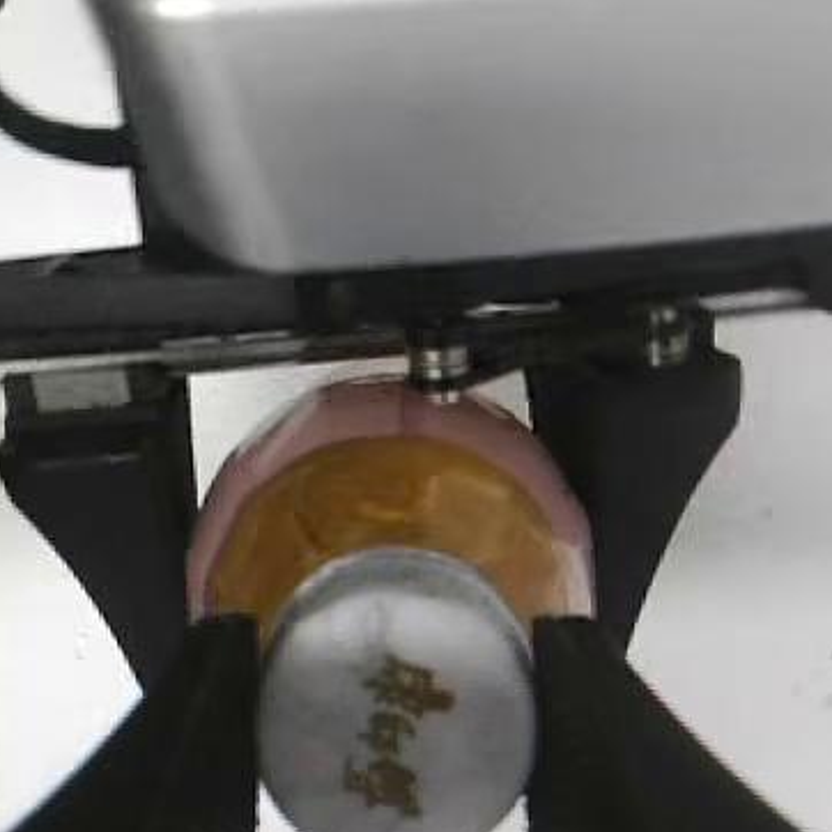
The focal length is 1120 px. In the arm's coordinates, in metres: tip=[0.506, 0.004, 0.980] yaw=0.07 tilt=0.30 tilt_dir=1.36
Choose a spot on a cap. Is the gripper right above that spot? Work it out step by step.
Cap: pixel (396, 729)
Where the gripper would land: (398, 705)
Offset right in the image: about -0.001 m
Offset up in the image: about 0.000 m
Image right, in the arm's axes = (cos(yaw), sin(yaw)) = (cos(0.07), sin(0.07)) = (0.998, 0.070)
Image up, in the arm's axes = (-sin(yaw), cos(yaw)) = (-0.070, 0.998)
Move = offset right * image right + offset up * image up = -0.001 * (0.998, 0.070) + 0.000 * (-0.070, 0.998) = (-0.001, 0.000) m
Target = tip + move = (0.506, 0.004) + (-0.001, 0.000) = (0.505, 0.004) m
Length of the move = sqrt((-0.001)^2 + 0.000^2) = 0.001 m
Lined up (within 0.02 m)? 0.001 < 0.02, so yes
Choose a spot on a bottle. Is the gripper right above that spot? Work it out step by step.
Bottle: pixel (391, 529)
Where the gripper would land: (398, 705)
Offset right in the image: about 0.002 m
Offset up in the image: about 0.015 m
Image right, in the arm's axes = (cos(yaw), sin(yaw)) = (cos(0.07), sin(0.07)) = (0.998, 0.070)
Image up, in the arm's axes = (-sin(yaw), cos(yaw)) = (-0.070, 0.998)
Move = offset right * image right + offset up * image up = 0.002 * (0.998, 0.070) + 0.015 * (-0.070, 0.998) = (0.001, 0.015) m
Target = tip + move = (0.506, 0.004) + (0.001, 0.015) = (0.507, 0.019) m
Length of the move = sqrt(0.001^2 + 0.015^2) = 0.015 m
Lined up (within 0.02 m)? 0.015 < 0.02, so yes
